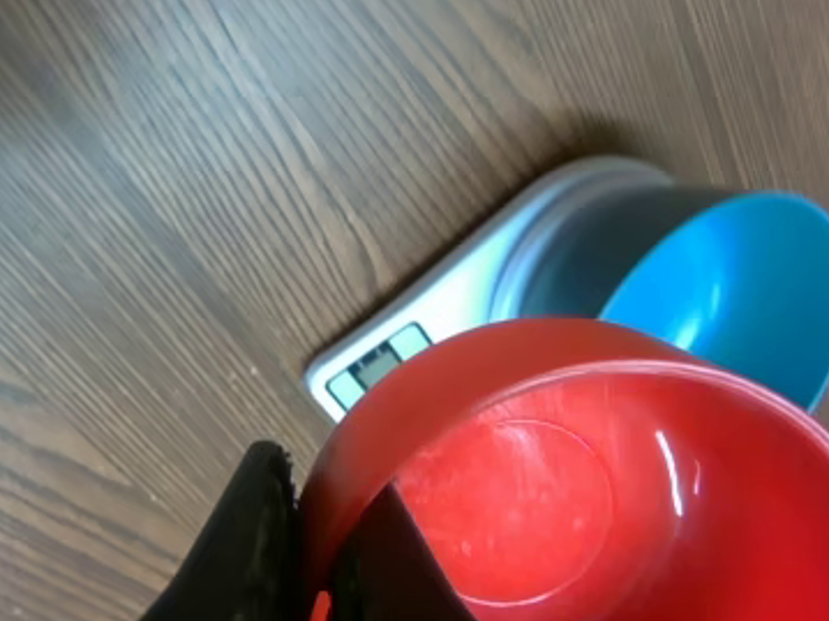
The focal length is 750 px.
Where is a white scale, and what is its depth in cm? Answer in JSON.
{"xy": [465, 296], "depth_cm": 36.7}
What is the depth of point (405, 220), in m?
0.368
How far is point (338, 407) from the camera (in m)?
0.371
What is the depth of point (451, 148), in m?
0.364
